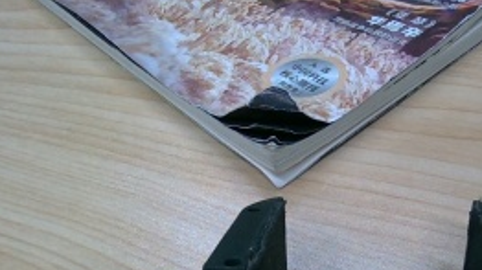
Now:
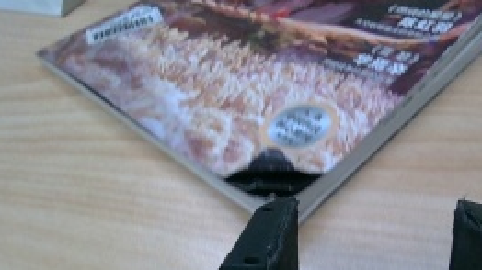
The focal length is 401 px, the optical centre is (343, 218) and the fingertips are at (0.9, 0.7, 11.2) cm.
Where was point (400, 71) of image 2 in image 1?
[415, 34]
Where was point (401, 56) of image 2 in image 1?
[417, 20]
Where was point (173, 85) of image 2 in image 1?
[173, 26]
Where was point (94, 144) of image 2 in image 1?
[80, 79]
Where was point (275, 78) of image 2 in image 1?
[282, 29]
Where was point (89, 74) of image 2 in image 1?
[81, 5]
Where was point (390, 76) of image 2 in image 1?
[405, 37]
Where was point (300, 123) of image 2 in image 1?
[306, 75]
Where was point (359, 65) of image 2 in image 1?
[372, 25]
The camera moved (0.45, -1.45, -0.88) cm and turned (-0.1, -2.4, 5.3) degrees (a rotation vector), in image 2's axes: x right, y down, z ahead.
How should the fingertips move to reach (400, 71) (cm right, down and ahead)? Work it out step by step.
Match in image 1: (415, 34)
Lens distortion: small
Without the rotation = (415, 34) rotated by (0.1, 2.4, -5.3) degrees = (415, 25)
Shift in y = 25 − 71 = -46 px
Pixels from centre = 25 − 218 = -193 px
Depth = (focal length × move down − pixels from centre × move ahead) ÷ shift = (401 × (-1.45) − (-193) × (-0.88)) ÷ (-46) = (-581.45 − 169.84) ÷ (-46) = -751.29 ÷ (-46) = 16.3 cm
Right of the camera = (x − centre x) × depth ÷ focal length = (400 − 343) × 16.3 ÷ 401 = 2.3 cm
Down from the camera = (y − centre y) × depth ÷ focal length = (71 − 218) × 16.3 ÷ 401 = -6.0 cm
From the fingertips = (right, down, depth) − fingertips = (2.3, -6.0, 16.3) − (0.9, 0.7, 11.2) = (1.4, -6.7, 5.1) cm
Between the fingers? no
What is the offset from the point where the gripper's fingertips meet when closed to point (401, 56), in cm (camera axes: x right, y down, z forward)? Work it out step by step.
Match in image 1: (417, 20)
Lens distortion: small
Without the rotation = (417, 20) rotated by (0.1, 2.4, -5.3) degrees = (416, 11)
Shift in y = 11 − 56 = -45 px
Pixels from centre = 11 − 218 = -207 px
Depth = (focal length × move down − pixels from centre × move ahead) ÷ shift = (401 × (-1.45) − (-207) × (-0.88)) ÷ (-45) = (-581.45 − 182.16) ÷ (-45) = -763.61 ÷ (-45) = 17.0 cm
Right of the camera = (x − centre x) × depth ÷ focal length = (401 − 343) × 17.0 ÷ 401 = 2.5 cm
Down from the camera = (y − centre y) × depth ÷ focal length = (56 − 218) × 17.0 ÷ 401 = -6.9 cm
From the fingertips = (right, down, depth) − fingertips = (2.5, -6.9, 17.0) − (0.9, 0.7, 11.2) = (1.6, -7.6, 5.8) cm
Between the fingers? no
